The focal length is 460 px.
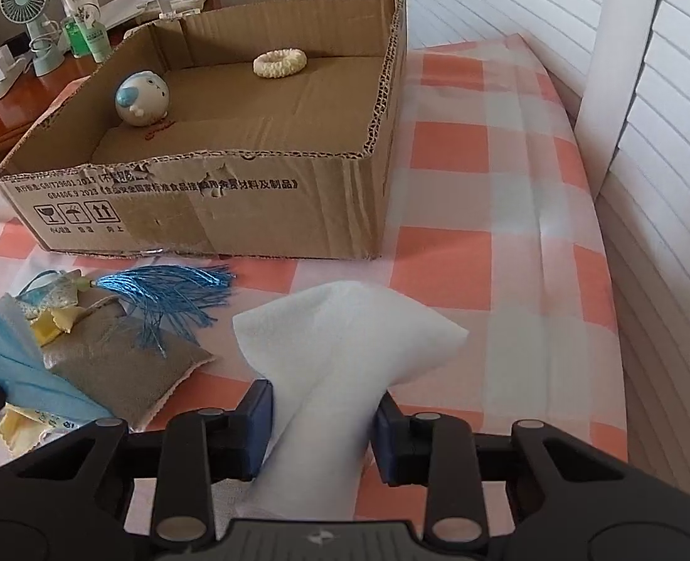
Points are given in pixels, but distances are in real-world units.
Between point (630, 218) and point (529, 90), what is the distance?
145 millimetres

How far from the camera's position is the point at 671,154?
25.0 centimetres

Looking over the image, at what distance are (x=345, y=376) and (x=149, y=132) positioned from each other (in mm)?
309

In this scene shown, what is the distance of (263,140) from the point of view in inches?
12.87

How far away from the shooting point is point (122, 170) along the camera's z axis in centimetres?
22.9

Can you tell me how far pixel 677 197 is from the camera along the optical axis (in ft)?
0.84

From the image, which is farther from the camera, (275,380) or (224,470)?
(275,380)

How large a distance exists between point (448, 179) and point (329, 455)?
0.23 m

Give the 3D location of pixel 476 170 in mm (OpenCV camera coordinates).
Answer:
(91, -75, 309)

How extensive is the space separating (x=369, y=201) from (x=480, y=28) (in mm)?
455

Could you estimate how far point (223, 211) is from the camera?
245mm

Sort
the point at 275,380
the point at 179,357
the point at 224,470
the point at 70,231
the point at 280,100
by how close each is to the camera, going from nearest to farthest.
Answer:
the point at 224,470 → the point at 275,380 → the point at 179,357 → the point at 70,231 → the point at 280,100

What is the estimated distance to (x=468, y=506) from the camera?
2.45 inches

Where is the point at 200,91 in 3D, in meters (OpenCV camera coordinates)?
(-0.133, -0.177, 0.395)

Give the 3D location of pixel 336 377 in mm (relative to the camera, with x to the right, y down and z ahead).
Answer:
(-2, 28, 133)

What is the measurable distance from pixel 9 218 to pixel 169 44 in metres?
0.23

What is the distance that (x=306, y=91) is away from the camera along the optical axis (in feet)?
1.22

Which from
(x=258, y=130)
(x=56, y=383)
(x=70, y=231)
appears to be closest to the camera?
(x=56, y=383)

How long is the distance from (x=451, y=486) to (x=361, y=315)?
81mm

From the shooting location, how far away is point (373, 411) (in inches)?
5.05

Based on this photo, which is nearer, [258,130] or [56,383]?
[56,383]

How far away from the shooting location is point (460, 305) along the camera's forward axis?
0.24 metres

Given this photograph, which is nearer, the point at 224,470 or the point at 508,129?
the point at 224,470
